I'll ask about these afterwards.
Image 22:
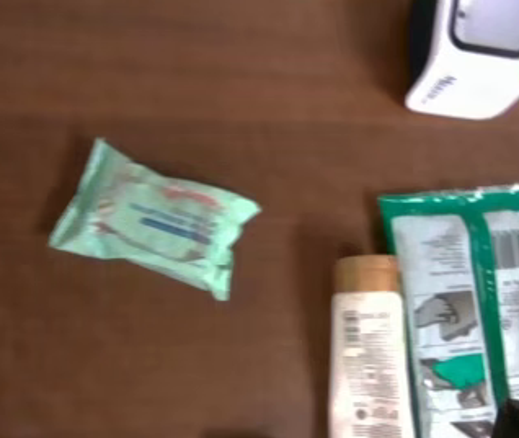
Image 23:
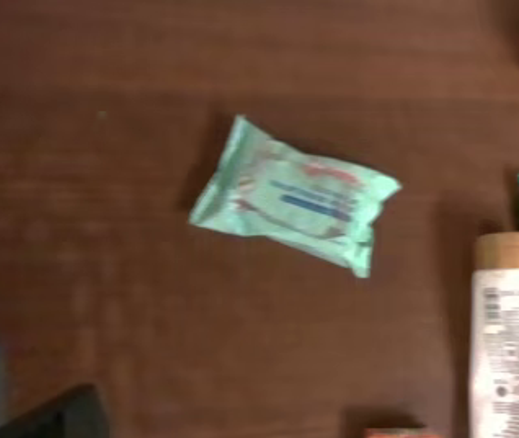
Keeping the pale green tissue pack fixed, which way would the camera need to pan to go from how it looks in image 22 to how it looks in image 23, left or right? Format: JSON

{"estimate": "left"}

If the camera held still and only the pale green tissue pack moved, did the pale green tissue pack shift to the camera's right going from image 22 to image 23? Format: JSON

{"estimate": "yes"}

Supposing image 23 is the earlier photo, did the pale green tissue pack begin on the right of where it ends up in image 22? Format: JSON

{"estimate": "yes"}

